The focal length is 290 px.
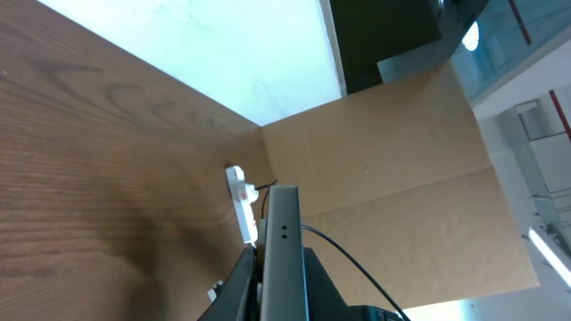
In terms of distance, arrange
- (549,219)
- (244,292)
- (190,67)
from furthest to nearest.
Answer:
(549,219) → (190,67) → (244,292)

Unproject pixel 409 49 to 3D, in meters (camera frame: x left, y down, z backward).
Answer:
(-0.449, -0.409, -1.057)

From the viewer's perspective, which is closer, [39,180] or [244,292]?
[244,292]

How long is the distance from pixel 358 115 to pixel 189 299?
2.827ft

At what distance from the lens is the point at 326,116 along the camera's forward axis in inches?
45.32

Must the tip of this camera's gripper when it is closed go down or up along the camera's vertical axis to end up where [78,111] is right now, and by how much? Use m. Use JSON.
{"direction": "up", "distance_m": 0.102}

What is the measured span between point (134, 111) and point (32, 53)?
6.42 inches

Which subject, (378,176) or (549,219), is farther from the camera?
(549,219)

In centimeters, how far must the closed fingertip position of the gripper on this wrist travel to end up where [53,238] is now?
34.4

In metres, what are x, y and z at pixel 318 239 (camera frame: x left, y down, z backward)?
(-0.120, 0.303, -1.115)

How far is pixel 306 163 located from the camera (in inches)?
45.54

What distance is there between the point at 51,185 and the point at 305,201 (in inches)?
35.12

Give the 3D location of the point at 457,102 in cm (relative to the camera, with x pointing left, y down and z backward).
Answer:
(-59.6, -20.6, -101.1)

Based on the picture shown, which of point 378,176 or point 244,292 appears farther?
point 378,176

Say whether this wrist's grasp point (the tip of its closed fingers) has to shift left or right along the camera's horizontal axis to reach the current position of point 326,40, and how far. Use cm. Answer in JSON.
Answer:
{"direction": "right", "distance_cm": 9.8}

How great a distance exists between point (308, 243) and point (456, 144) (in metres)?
0.64

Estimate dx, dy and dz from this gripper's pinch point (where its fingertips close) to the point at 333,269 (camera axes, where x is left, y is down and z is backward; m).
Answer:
(-0.172, 0.375, -0.989)

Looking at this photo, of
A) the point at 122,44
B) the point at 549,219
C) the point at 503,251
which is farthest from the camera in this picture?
the point at 549,219

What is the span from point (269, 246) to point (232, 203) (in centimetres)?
70.2

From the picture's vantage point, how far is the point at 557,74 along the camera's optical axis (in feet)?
6.16

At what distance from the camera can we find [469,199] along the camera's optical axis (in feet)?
3.20

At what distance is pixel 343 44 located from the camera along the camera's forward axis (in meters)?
0.86

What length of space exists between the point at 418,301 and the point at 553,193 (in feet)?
8.18

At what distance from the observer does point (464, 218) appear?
3.198ft

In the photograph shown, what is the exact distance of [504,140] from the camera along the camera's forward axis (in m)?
2.82

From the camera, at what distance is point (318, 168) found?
1.14 m

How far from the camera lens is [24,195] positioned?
30.2cm
